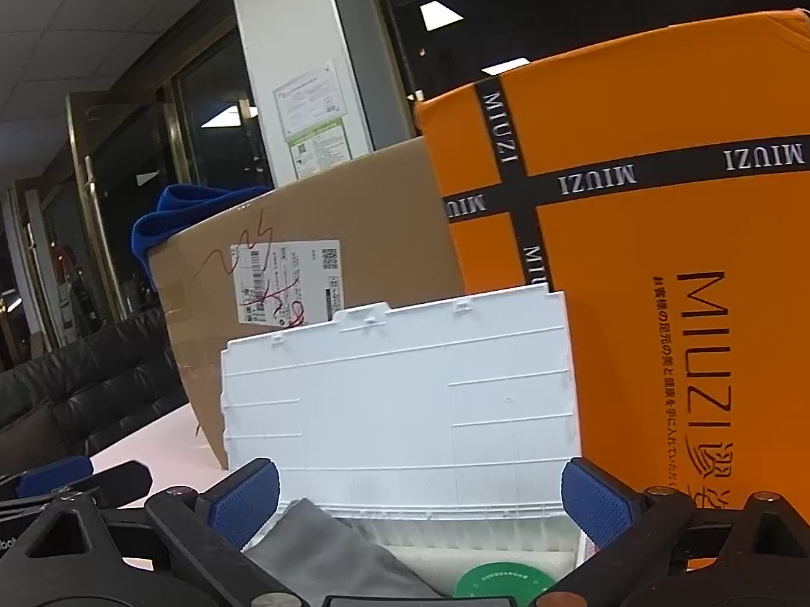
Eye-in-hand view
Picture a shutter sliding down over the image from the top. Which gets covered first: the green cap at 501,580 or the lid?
the lid
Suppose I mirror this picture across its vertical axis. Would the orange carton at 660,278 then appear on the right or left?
left
